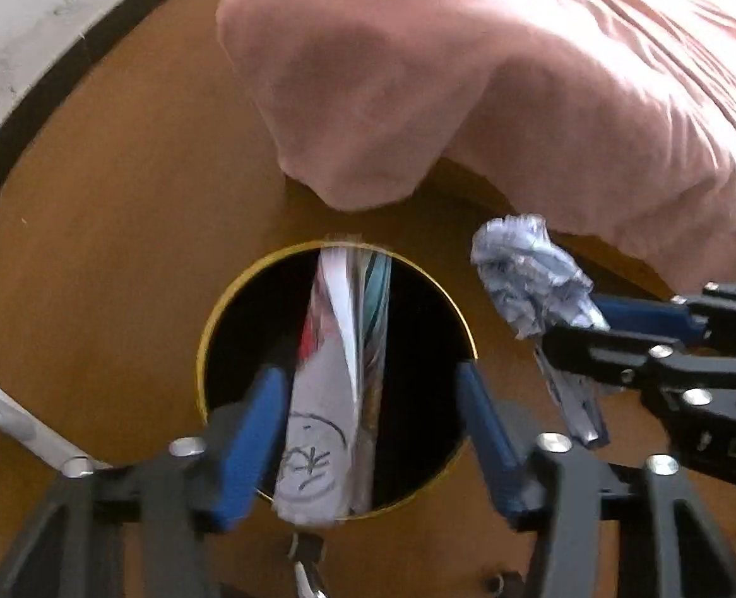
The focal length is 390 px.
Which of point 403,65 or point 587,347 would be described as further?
point 403,65

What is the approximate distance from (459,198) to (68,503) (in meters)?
0.666

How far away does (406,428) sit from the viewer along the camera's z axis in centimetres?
43.6

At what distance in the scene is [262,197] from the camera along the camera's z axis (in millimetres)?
581

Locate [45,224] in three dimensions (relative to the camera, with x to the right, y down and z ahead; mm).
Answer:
(-549, -116, 483)

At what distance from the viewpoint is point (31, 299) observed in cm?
44.9

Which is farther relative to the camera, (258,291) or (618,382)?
(258,291)

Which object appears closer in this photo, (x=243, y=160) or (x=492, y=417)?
(x=492, y=417)

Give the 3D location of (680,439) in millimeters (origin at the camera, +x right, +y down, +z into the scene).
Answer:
(84, 40, 75)

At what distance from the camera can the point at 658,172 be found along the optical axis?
0.254 metres

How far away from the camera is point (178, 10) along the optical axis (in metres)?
0.672

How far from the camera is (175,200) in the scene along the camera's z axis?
0.549m

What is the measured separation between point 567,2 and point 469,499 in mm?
656

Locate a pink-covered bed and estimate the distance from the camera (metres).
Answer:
(523, 53), 0.198 metres

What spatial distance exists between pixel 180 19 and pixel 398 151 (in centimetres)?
81.0

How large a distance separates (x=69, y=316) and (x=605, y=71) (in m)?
0.699

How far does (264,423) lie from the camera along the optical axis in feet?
0.320

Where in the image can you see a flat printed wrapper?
[334, 388]

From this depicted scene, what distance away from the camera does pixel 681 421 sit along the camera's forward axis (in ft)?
0.248
